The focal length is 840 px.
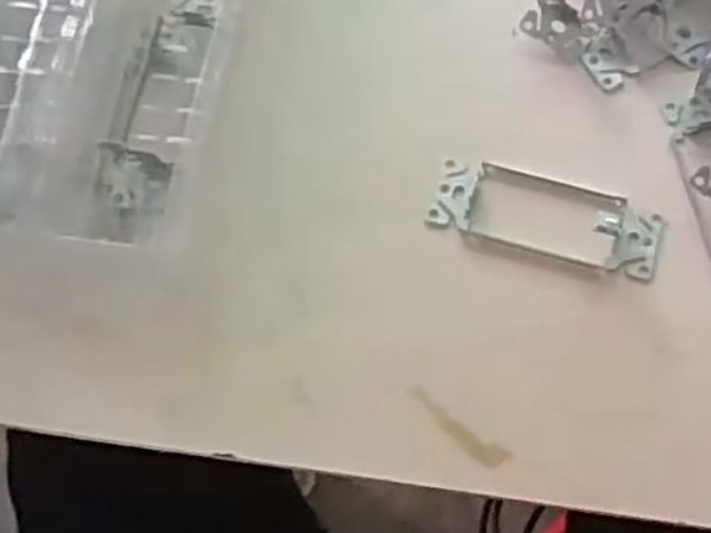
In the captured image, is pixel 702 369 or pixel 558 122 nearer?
pixel 702 369

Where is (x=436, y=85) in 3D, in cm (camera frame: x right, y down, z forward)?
(4.0, -8.7, 40.2)

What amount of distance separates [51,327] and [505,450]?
20.8 cm

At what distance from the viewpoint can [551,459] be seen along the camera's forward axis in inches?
13.96

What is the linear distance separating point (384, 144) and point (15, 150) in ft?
0.489

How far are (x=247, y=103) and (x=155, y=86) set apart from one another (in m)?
0.039

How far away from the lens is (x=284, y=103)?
0.402 metres

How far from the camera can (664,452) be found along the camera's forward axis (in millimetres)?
345

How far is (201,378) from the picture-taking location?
1.275ft

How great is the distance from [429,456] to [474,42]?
195mm

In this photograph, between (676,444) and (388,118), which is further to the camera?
(388,118)

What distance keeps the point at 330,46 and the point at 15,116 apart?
0.437 feet

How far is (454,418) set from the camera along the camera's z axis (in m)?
0.365

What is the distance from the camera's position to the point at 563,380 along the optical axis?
360 mm

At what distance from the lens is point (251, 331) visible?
0.390 meters

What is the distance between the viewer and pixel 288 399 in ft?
1.250

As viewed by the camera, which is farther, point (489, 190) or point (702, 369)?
point (489, 190)

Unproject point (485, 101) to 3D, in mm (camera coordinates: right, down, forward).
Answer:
(63, -80, 398)

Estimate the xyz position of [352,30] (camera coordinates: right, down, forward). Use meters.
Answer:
(0.000, -0.114, 0.409)

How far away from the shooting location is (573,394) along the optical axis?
358 millimetres

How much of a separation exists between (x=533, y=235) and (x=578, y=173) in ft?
0.122
